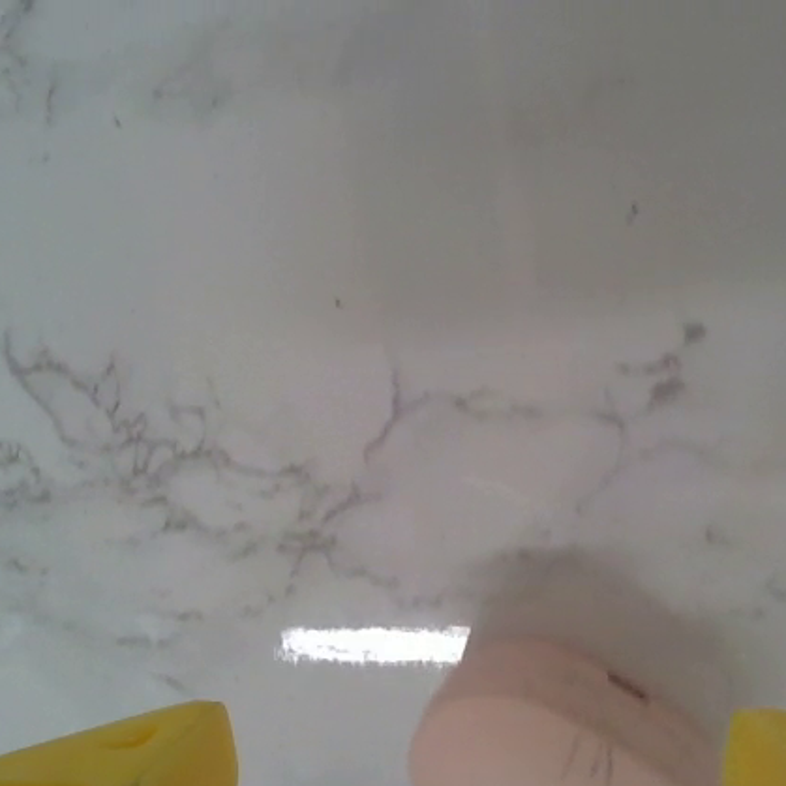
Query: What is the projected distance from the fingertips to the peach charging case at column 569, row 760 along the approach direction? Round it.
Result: around 0.02 meters
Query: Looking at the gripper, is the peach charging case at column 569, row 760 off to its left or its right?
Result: right
